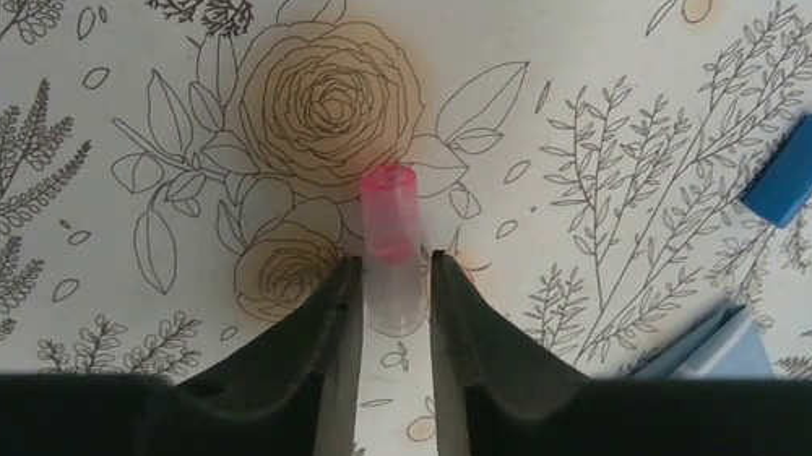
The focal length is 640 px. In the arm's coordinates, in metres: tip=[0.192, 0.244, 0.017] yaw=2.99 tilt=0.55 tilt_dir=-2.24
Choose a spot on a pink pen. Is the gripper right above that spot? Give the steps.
Pink pen: at (392, 275)
Where the gripper would land: (394, 264)
Error right in the picture ~ -0.001 m
Error up in the picture ~ -0.003 m
Picture right, in the arm's axes = (cos(yaw), sin(yaw)) = (cos(2.99), sin(2.99)) = (-0.989, 0.151)
Picture up, in the arm's axes = (-sin(yaw), cos(yaw)) = (-0.151, -0.989)
Move = error right * picture right + error up * picture up = -0.001 * (-0.989, 0.151) + (-0.003) * (-0.151, -0.989) = (0.001, 0.003) m
New position = tip + move = (0.192, 0.244) + (0.001, 0.003) = (0.193, 0.247) m
Distance to move = sqrt(0.001**2 + 0.003**2) = 0.003 m
Lined up (within 0.02 m)? 0.003 < 0.02, so yes
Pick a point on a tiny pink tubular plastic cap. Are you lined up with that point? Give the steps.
Tiny pink tubular plastic cap: at (388, 185)
Where the gripper would land: (394, 264)
Error right in the picture ~ -0.002 m
Error up in the picture ~ 0.020 m
Picture right, in the arm's axes = (cos(yaw), sin(yaw)) = (cos(2.99), sin(2.99)) = (-0.989, 0.151)
Picture up, in the arm's axes = (-sin(yaw), cos(yaw)) = (-0.151, -0.989)
Move = error right * picture right + error up * picture up = -0.002 * (-0.989, 0.151) + 0.020 * (-0.151, -0.989) = (-0.001, -0.020) m
New position = tip + move = (0.192, 0.244) + (-0.001, -0.020) = (0.191, 0.224) m
Distance to move = sqrt((-0.001)**2 + (-0.020)**2) = 0.02002 m
Lined up (within 0.02 m)? 0.02002 >= 0.02, so no
